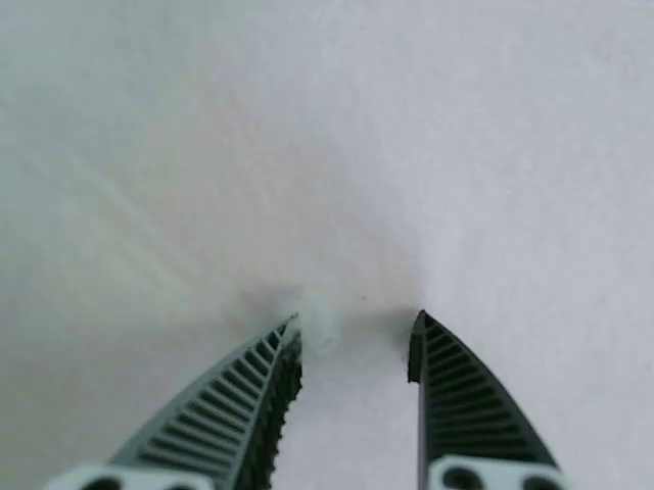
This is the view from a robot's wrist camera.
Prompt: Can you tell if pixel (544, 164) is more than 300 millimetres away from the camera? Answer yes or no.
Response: no

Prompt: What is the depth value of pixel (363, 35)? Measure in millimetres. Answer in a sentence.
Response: Pixel (363, 35) sits 139 millimetres from the camera.

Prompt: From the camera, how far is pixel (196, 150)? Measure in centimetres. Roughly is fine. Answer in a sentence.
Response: Looking through the camera, pixel (196, 150) is about 14 centimetres away.

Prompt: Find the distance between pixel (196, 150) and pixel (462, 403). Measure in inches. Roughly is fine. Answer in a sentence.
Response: distance from pixel (196, 150) to pixel (462, 403) is roughly 4 inches

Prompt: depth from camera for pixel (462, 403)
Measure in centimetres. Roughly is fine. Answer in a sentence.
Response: The range from the camera to pixel (462, 403) is 9 centimetres.

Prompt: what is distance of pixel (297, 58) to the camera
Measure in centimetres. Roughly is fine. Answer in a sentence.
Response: Pixel (297, 58) sits 14 centimetres from the camera.

